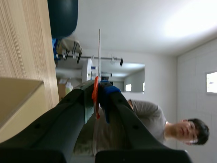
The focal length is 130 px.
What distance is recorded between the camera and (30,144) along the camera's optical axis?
52 millimetres

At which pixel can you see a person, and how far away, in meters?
(149, 115), 0.880 meters

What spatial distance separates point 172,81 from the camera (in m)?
2.334

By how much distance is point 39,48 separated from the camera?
1.201 feet

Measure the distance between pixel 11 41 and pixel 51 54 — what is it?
204 mm

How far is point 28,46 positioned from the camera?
12.29 inches

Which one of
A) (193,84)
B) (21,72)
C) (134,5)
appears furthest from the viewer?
(193,84)

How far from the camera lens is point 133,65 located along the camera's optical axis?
7.749 feet

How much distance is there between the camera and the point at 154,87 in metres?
2.325

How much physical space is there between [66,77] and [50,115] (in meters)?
2.198

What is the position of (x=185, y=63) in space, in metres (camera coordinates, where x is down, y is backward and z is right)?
(-0.272, -2.146, 1.228)

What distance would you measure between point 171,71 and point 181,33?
890mm

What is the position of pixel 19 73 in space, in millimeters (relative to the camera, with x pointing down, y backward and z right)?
(-16, -285, -198)

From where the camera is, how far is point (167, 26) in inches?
58.15

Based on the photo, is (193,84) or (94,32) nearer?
(94,32)

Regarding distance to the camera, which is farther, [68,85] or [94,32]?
[68,85]

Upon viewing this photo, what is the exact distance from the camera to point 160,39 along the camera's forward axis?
177.7cm

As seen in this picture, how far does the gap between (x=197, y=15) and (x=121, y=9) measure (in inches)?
29.16
